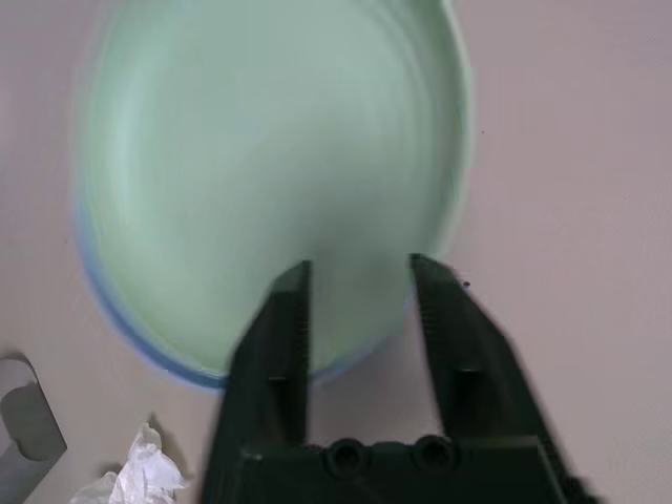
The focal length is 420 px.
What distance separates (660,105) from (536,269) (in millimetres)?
64

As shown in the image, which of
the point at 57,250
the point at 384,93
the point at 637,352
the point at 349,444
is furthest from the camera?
the point at 57,250

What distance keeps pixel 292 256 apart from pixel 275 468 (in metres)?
0.13

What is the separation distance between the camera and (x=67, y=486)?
0.26 meters

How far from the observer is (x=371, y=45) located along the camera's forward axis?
174mm

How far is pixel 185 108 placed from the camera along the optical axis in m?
0.22

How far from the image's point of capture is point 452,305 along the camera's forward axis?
103 mm

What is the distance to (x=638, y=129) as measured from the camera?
13.3cm

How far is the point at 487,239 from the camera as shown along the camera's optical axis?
152 mm

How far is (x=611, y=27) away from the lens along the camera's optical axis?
137mm

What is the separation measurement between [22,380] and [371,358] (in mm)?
266

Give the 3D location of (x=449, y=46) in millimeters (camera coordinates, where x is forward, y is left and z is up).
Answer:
(163, -47, 82)

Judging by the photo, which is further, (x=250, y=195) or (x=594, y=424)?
(x=250, y=195)

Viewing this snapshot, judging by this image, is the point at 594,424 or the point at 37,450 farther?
the point at 37,450

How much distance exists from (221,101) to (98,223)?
10.0 cm

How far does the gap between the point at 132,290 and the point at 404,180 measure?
0.518ft

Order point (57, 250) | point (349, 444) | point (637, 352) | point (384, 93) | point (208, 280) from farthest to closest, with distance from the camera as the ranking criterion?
point (57, 250)
point (208, 280)
point (384, 93)
point (637, 352)
point (349, 444)

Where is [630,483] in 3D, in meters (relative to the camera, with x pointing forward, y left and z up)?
(0.129, -0.095, -0.073)

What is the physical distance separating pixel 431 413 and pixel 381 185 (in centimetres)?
9.2

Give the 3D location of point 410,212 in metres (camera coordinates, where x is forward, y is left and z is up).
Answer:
(0.167, -0.032, 0.016)

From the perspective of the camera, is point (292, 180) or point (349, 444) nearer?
point (349, 444)

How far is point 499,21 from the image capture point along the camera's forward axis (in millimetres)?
154

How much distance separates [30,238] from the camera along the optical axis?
29.2 centimetres
